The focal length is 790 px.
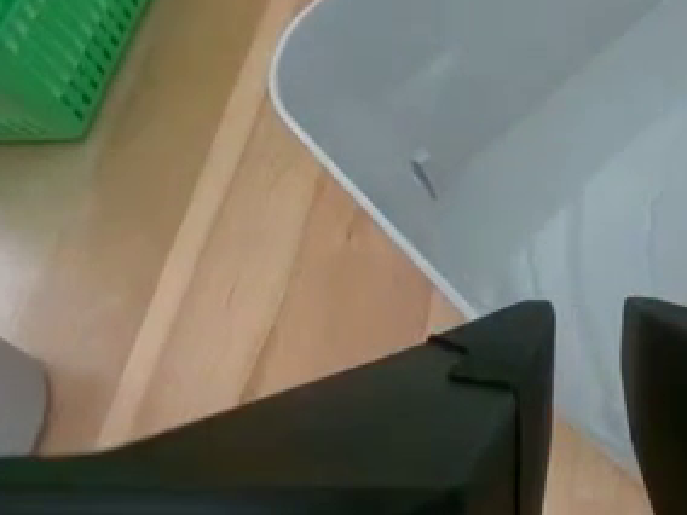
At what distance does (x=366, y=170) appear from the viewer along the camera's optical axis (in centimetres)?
21.8

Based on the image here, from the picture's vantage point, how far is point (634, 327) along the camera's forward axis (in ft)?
0.309

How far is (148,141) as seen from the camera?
31.3 centimetres

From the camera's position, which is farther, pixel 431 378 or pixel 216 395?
pixel 216 395

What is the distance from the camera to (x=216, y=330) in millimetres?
259

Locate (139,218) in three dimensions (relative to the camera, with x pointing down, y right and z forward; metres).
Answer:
(-0.014, -0.069, 0.295)

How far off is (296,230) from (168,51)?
4.55 inches

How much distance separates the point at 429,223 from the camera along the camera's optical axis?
0.809 feet

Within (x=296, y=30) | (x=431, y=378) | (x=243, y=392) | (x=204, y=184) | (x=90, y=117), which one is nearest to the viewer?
(x=431, y=378)

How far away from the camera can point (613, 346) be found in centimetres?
20.4

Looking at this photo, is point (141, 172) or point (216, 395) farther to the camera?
point (141, 172)

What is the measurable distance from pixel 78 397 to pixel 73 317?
30 mm

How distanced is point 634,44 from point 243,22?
0.523 feet

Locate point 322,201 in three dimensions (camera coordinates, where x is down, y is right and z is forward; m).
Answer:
(-0.019, -0.006, 0.267)

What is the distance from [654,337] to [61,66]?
0.271m

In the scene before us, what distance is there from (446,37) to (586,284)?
80mm

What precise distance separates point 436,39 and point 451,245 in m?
0.063

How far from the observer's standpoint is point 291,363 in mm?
243

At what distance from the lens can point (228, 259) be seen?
0.271 m

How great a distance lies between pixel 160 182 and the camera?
0.984ft

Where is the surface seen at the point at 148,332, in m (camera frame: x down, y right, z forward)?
(0.023, -0.060, 0.269)

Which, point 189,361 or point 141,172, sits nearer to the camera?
point 189,361

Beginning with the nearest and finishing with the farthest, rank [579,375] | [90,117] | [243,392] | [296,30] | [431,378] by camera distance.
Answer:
[431,378] < [296,30] < [579,375] < [243,392] < [90,117]
